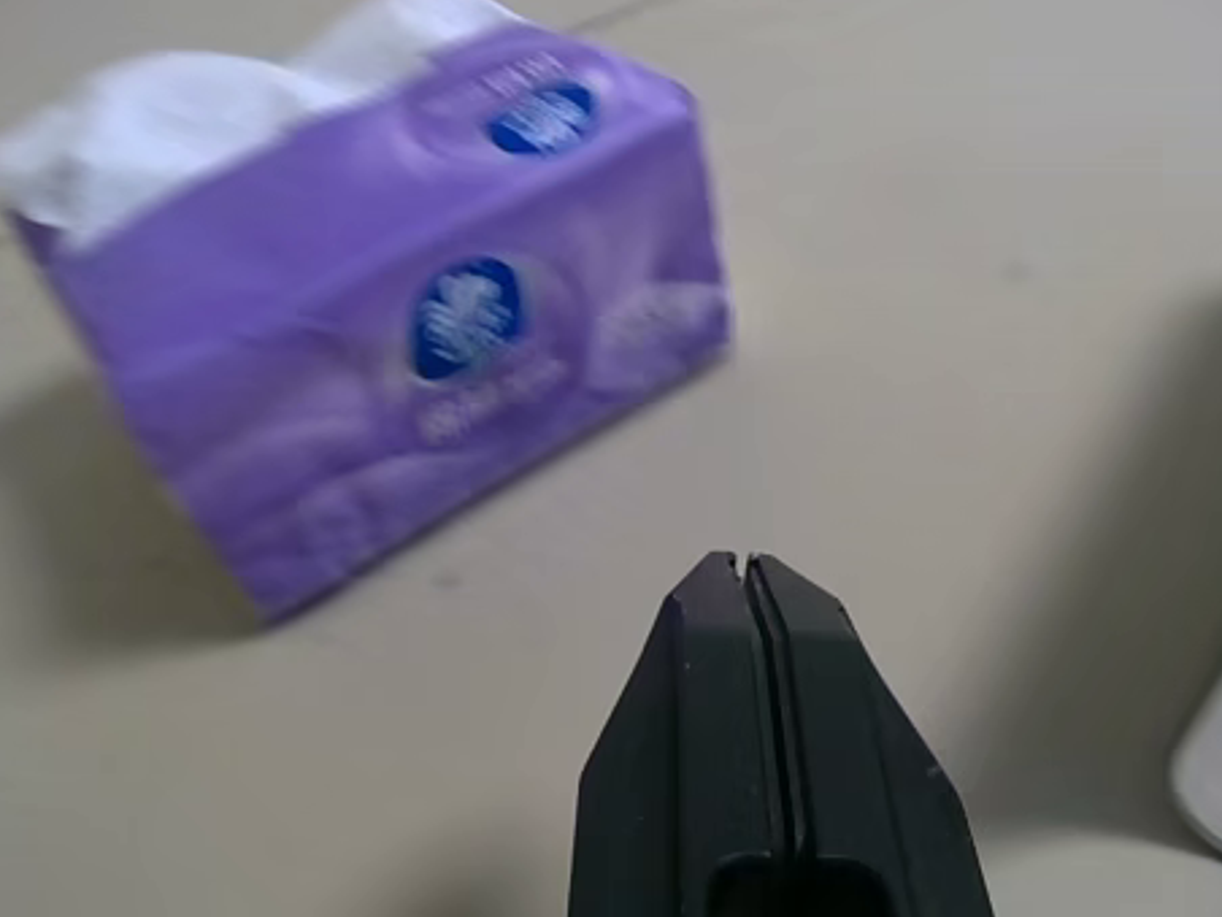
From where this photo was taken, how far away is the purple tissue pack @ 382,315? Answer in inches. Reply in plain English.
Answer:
The camera is separated from the purple tissue pack @ 382,315 by 7.1 inches.
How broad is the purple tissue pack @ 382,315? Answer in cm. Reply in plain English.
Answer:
From the image, the width of the purple tissue pack @ 382,315 is estimated at 7.7 centimeters.
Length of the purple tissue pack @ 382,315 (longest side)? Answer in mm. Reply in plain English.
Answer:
The length of the purple tissue pack @ 382,315 is about 116 millimeters.
